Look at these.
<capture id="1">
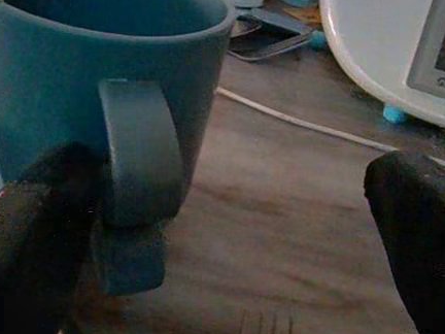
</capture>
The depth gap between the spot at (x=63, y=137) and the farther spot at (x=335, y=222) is 0.103 m.
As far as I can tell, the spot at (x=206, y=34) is 0.105 m from the camera.
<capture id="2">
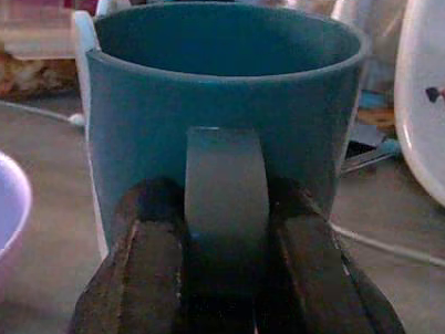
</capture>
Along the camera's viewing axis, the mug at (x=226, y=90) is 0.086 m out.
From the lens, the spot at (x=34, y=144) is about 0.347 m away.
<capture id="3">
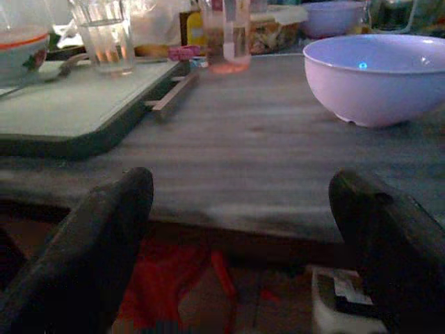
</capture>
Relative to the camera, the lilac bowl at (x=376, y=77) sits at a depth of 0.207 m.
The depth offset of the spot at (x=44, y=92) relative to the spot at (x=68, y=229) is 0.314 m.
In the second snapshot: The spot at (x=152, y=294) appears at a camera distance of 0.059 m.
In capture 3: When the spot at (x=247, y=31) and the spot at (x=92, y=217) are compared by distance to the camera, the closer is the spot at (x=92, y=217).
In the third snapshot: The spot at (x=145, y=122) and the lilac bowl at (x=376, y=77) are 0.219 m apart.
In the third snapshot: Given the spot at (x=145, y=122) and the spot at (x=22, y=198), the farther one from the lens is the spot at (x=145, y=122).
